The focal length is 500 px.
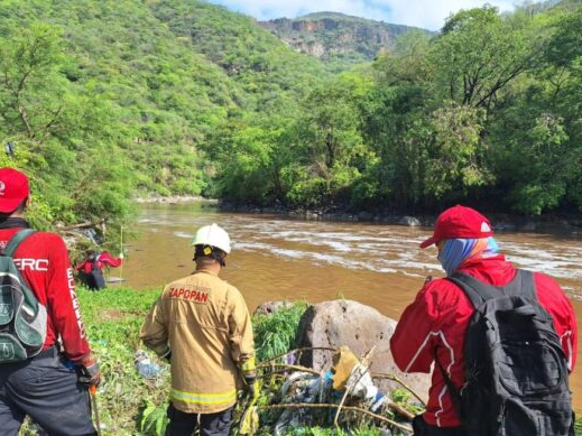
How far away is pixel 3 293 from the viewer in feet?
8.41

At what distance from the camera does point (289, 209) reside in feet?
152

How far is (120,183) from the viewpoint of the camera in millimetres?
16943

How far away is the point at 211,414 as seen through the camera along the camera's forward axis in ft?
10.0

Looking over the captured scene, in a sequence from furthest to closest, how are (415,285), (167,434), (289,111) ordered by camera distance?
(289,111) > (415,285) > (167,434)

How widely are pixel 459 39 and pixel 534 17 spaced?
764 inches

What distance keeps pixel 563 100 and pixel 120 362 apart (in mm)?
29942

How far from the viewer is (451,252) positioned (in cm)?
222

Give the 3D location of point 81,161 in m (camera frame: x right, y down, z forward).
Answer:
(-7.03, -1.88, 16.83)

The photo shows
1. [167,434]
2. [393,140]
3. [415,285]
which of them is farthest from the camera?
[393,140]

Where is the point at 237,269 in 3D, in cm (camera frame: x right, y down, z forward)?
(-185, 177, 1712)

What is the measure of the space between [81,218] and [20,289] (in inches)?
594

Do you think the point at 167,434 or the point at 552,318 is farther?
the point at 167,434

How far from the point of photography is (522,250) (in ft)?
67.5

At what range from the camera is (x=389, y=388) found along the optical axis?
4.93 meters

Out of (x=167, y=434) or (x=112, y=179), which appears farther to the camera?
(x=112, y=179)

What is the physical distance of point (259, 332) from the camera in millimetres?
6423

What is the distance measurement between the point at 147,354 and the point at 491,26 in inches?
1373

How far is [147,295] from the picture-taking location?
10396 mm

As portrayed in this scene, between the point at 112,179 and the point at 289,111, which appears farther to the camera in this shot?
the point at 289,111

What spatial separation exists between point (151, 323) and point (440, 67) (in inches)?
1423

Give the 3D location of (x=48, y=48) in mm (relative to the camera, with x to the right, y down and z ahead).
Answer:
(-7951, -5562, 16485)

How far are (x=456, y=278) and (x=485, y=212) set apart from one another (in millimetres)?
33365
